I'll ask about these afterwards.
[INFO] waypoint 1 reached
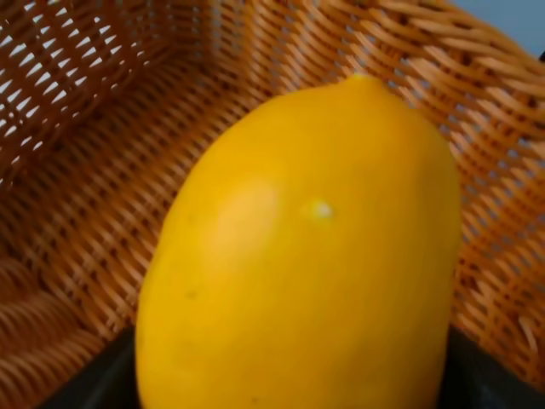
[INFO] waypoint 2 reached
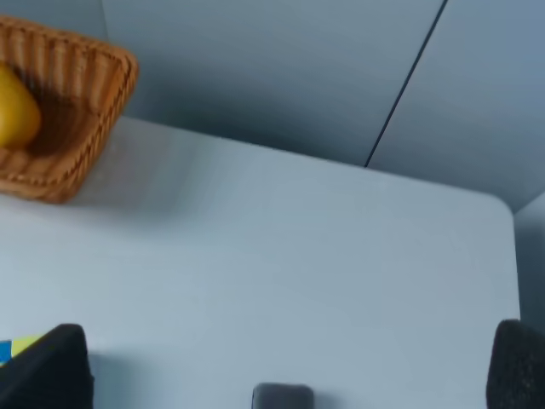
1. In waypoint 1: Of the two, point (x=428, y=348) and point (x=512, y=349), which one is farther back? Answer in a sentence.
Comparing how far point (x=428, y=348) and point (x=512, y=349) are from the camera, the farther is point (x=512, y=349).
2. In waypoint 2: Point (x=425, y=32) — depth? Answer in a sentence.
The image puts point (x=425, y=32) at a depth of 56.0 centimetres.
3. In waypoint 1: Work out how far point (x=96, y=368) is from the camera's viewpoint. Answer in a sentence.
The camera sees point (x=96, y=368) at a depth of 9.5 centimetres.
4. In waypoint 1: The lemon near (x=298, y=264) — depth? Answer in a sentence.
The lemon near (x=298, y=264) appears at a camera distance of 7.6 centimetres.
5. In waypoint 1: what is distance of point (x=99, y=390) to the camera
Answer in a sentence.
Relative to the camera, point (x=99, y=390) sits at a depth of 9.1 centimetres.
